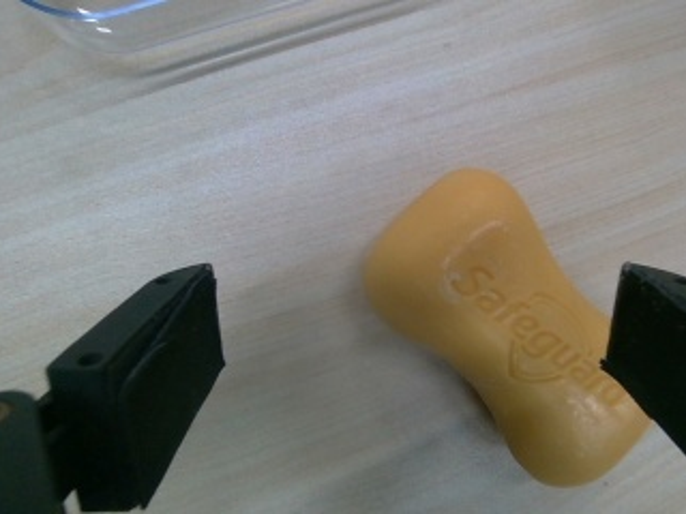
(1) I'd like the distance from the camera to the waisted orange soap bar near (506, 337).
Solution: around 4.7 in
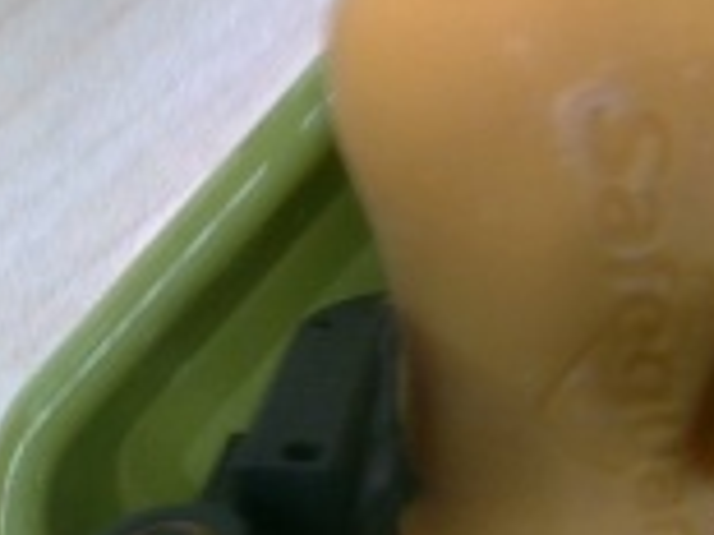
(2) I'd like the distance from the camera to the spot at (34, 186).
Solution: around 5.8 in
